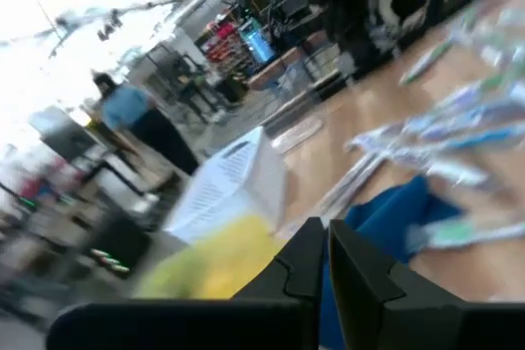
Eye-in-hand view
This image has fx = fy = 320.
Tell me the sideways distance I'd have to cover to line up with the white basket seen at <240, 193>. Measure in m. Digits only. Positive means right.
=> -0.086
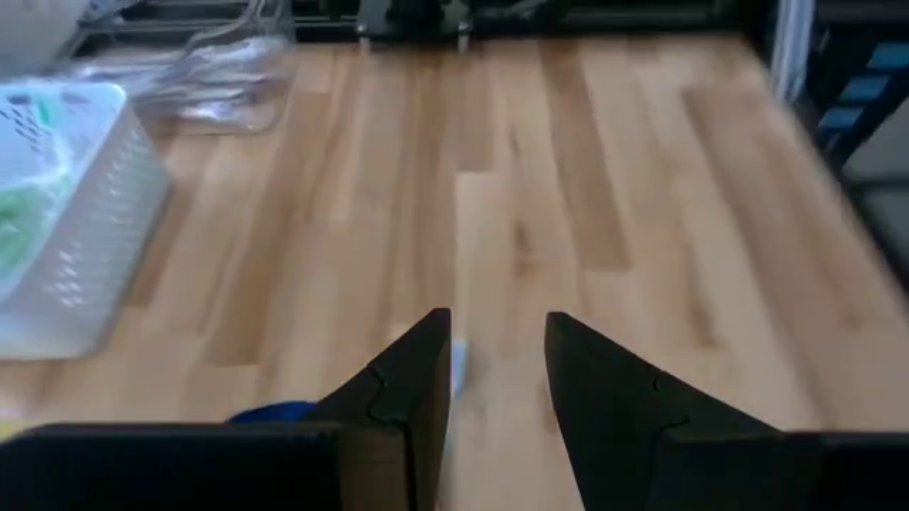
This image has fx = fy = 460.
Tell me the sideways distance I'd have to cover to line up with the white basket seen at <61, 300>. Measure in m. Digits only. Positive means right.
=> -0.255
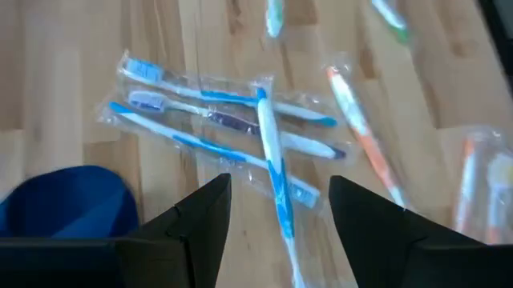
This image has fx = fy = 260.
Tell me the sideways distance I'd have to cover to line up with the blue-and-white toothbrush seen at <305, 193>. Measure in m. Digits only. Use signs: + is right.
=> 0.028
